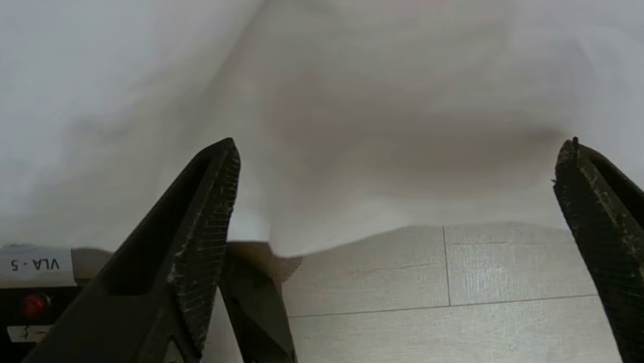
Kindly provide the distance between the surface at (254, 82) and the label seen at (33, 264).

596 mm.

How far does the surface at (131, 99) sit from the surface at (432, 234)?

684 mm.

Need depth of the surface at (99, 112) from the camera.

151 mm.

